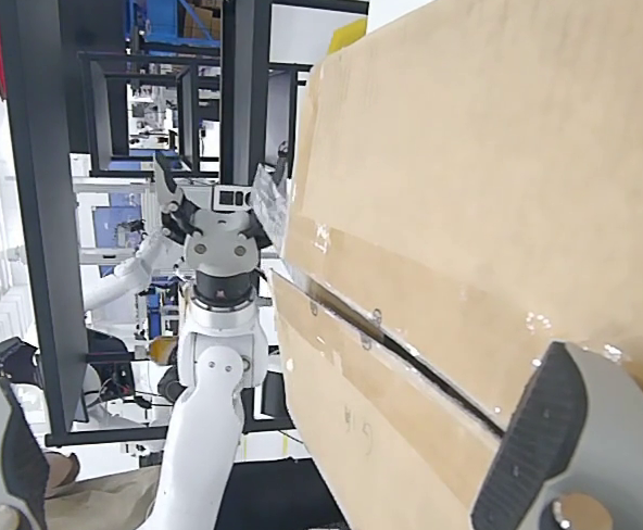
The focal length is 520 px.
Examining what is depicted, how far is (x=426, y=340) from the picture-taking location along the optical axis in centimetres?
17.7

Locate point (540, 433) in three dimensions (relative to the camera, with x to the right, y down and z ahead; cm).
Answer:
(3.7, 3.0, 8.9)

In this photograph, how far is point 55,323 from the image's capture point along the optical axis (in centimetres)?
81.9

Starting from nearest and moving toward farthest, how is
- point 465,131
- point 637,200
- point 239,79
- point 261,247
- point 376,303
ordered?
1. point 637,200
2. point 465,131
3. point 376,303
4. point 261,247
5. point 239,79

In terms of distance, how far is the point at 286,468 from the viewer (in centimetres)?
99.0

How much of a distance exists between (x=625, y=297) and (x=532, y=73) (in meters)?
0.063

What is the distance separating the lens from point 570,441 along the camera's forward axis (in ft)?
0.269

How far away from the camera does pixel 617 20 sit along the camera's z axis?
0.117 m

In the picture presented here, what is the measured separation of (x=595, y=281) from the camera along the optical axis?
11.2 centimetres

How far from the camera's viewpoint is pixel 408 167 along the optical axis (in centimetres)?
19.5

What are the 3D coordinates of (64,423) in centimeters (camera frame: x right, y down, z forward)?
(-42.9, 27.1, 82.4)

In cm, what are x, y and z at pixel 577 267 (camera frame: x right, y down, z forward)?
(5.5, 0.2, 11.7)

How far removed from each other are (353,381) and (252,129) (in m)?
0.635

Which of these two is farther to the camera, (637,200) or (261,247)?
(261,247)

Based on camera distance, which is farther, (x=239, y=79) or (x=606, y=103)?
(x=239, y=79)

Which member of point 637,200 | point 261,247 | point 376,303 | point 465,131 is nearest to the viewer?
point 637,200

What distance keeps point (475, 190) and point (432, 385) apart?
67 millimetres

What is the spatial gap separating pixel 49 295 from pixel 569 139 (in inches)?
32.03

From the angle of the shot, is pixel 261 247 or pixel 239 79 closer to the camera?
pixel 261 247

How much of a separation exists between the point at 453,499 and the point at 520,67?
0.130 meters

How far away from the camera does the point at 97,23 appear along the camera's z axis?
2.967m

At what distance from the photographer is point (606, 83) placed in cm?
11.7

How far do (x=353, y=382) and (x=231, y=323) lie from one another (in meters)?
0.319
